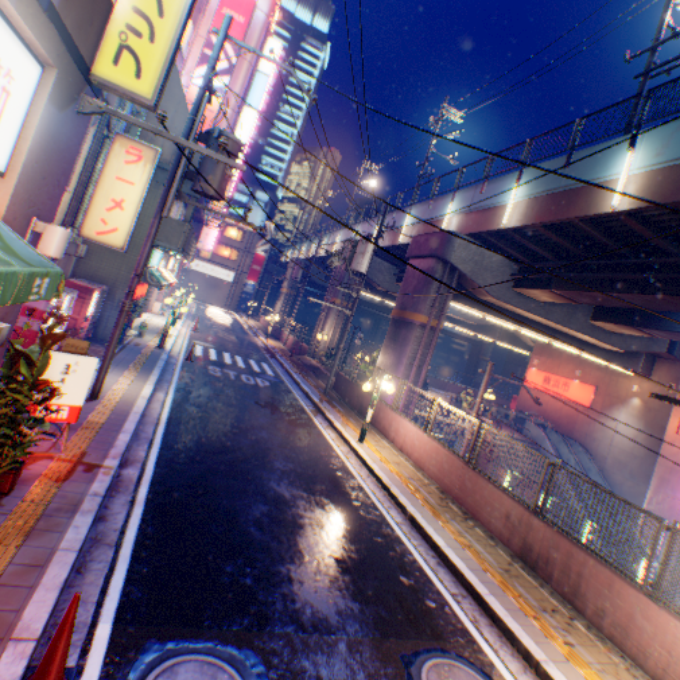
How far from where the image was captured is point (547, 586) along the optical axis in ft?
28.3

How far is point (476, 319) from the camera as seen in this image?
36.7m

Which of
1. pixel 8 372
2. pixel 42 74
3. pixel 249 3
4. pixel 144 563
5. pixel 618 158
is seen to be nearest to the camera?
pixel 42 74

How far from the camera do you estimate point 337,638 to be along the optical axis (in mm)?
5881

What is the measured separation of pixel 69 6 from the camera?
15.0 feet

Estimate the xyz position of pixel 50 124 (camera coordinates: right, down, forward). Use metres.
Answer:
(-3.48, -2.62, 5.19)

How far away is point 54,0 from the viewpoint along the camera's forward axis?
426 cm

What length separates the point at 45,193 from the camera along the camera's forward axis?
228 inches

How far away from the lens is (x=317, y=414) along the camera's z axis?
1756 centimetres

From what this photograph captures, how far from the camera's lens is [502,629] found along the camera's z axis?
7052mm

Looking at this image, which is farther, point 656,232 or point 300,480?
point 656,232

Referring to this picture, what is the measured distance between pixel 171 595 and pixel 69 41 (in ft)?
22.0

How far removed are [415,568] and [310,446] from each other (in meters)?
5.66

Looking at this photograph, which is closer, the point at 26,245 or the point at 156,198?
the point at 26,245

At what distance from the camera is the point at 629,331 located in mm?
21817

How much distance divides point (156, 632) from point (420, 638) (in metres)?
3.53

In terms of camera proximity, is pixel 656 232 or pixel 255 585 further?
pixel 656 232

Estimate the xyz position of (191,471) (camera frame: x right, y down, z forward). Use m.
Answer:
(-2.99, 2.64, 9.20)

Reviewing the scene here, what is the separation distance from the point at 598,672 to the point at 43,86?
10.7 metres

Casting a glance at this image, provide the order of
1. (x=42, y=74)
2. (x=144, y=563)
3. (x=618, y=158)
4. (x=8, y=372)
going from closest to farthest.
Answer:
(x=42, y=74) → (x=144, y=563) → (x=8, y=372) → (x=618, y=158)

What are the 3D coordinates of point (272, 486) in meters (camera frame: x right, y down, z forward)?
(-1.43, 3.13, 9.72)

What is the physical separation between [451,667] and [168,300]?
17.5 meters

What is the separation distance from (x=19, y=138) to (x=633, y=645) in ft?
36.5
